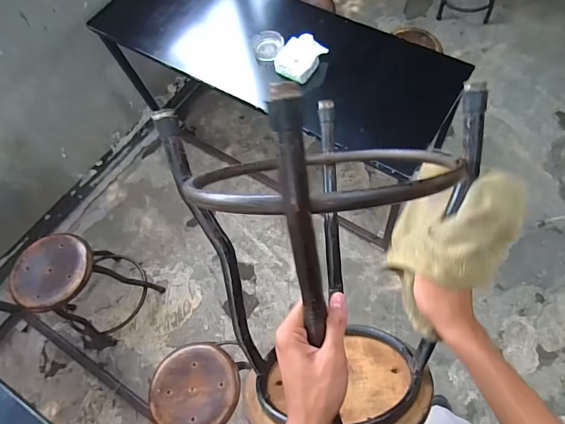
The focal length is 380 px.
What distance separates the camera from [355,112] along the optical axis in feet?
3.520

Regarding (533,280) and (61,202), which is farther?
(61,202)

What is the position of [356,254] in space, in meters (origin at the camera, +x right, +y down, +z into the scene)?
(0.308, 0.177, 1.526)

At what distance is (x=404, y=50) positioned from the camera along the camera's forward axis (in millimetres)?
1126

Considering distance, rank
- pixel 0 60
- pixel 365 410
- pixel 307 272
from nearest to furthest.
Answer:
1. pixel 307 272
2. pixel 365 410
3. pixel 0 60

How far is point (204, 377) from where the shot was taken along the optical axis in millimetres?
1068

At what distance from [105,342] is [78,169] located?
707 mm

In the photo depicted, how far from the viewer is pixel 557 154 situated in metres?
1.560

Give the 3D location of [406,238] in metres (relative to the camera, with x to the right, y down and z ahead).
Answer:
(0.170, 0.036, 0.496)

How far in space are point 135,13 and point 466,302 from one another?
1.463 m

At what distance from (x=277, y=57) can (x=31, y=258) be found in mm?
971

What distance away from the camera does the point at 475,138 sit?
0.410 m

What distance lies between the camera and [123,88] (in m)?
1.659

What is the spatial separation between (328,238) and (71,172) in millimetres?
1401

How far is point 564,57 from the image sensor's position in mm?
1798

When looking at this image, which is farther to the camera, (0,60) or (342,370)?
(0,60)

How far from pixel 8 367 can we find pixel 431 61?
1797 millimetres

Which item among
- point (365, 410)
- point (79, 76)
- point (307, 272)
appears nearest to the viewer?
point (307, 272)

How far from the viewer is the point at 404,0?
197.7 centimetres

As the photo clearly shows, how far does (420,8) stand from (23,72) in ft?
5.835

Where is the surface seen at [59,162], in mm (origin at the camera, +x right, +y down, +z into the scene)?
(-846, -187, 1598)

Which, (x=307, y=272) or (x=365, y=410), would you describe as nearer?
(x=307, y=272)

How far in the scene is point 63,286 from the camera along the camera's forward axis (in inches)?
48.47
